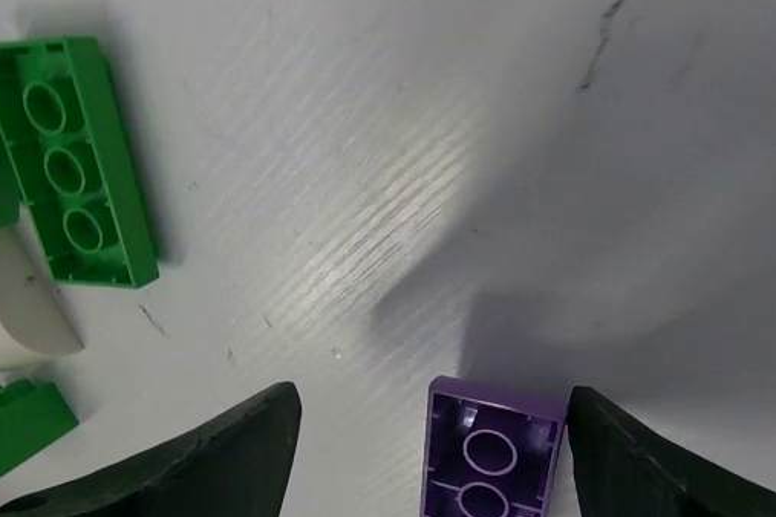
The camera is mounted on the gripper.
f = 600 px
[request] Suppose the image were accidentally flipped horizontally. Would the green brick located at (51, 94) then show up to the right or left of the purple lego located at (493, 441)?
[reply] Right
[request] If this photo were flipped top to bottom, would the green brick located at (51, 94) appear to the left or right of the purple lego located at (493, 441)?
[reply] Left
